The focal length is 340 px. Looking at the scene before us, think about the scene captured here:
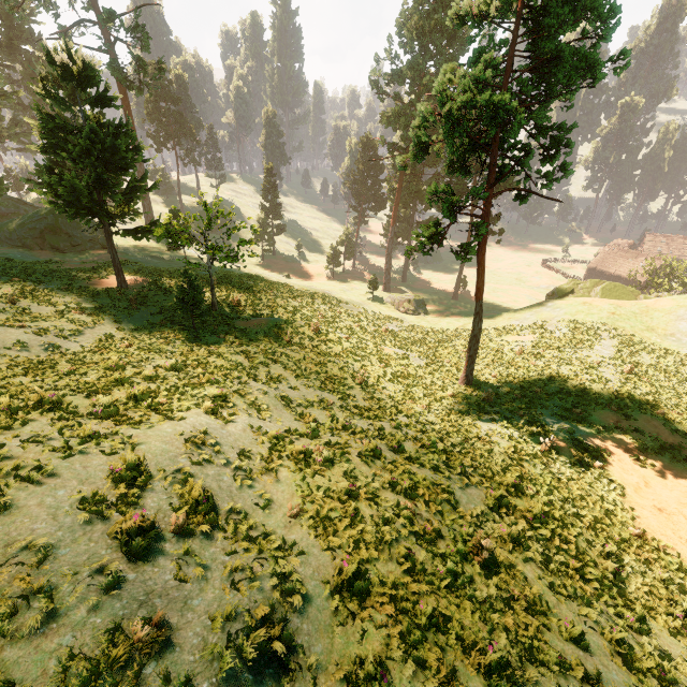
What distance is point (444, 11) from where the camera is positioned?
4003cm

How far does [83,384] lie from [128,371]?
6.65 feet

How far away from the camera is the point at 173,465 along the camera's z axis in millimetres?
7551

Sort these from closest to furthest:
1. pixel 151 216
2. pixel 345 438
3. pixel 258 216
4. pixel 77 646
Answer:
pixel 77 646, pixel 345 438, pixel 151 216, pixel 258 216

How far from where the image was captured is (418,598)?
6.61m

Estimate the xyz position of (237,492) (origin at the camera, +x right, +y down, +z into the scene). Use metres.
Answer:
(-2.40, 3.37, 7.80)

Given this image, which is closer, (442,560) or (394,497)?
(442,560)

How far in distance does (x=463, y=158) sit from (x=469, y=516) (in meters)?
18.2

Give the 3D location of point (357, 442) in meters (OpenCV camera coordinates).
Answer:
(0.48, 3.29, 11.40)

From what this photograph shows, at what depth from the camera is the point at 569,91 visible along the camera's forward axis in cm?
1428

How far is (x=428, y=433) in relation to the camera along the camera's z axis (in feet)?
46.9

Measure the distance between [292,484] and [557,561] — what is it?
7.27 meters

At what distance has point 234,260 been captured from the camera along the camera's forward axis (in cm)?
2127

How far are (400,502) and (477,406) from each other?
11.1 meters

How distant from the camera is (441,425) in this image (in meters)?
15.4

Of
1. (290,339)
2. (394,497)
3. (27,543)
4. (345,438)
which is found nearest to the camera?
(27,543)

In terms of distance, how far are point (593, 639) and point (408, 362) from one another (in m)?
17.1

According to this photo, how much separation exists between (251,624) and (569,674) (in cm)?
576

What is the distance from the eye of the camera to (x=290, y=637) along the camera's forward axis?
525 centimetres

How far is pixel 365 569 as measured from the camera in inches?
264

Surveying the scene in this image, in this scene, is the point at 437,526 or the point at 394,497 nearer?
the point at 437,526

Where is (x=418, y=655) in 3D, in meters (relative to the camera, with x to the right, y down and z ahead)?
(1.19, 4.96, 5.46)

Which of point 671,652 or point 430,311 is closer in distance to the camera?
point 671,652
